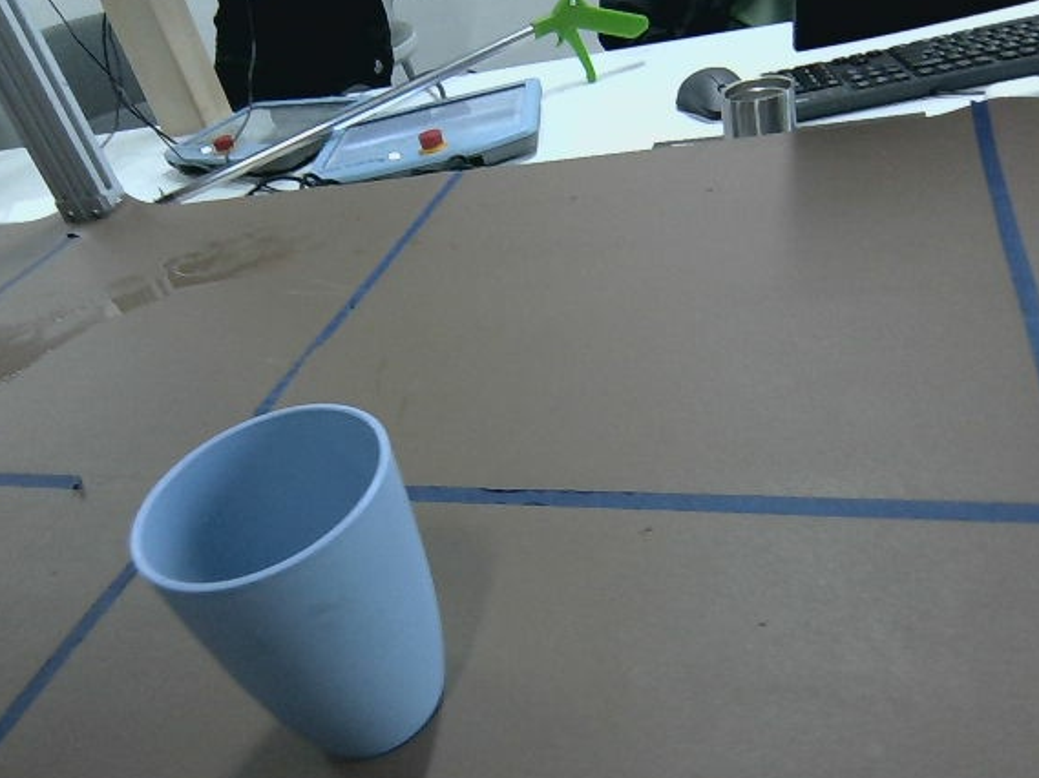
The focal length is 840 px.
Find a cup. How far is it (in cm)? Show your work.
Pixel: (278, 539)
Edges: (208, 442), (439, 697)
Apparent size = √((439 - 208)² + (697 - 442)²) = 344 px
Physical size ≈ 11.7 cm
Depth = focal length × physical size / apparent size = 840 × 11.7 / 344 = 28.6 cm
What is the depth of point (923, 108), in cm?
85.7
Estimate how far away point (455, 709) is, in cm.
29.9
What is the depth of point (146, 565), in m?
0.232
